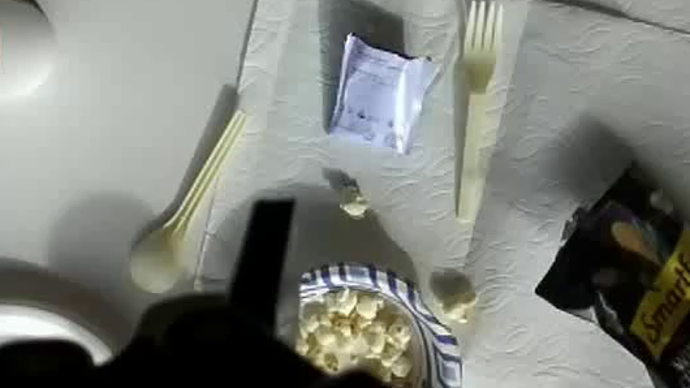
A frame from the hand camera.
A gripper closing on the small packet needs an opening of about 2.3 inches.
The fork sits 25.7 inches from the camera.
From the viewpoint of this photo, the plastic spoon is 26.3 inches away.
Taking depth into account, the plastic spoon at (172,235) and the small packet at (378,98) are 6.9 inches apart.
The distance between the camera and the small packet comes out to 25.4 inches.
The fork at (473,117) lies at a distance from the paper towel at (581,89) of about 3.0 inches.
